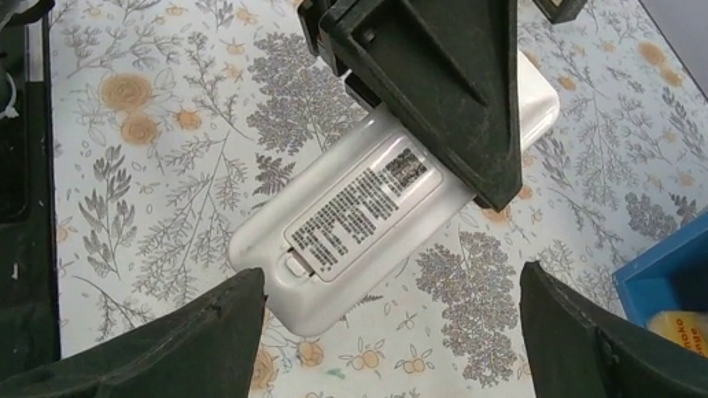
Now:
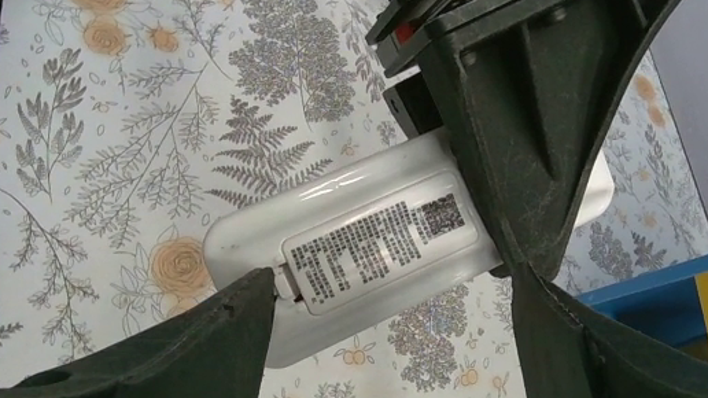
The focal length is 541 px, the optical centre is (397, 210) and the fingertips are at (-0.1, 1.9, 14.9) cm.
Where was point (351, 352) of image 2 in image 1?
[410, 361]
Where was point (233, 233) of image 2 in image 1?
[246, 237]
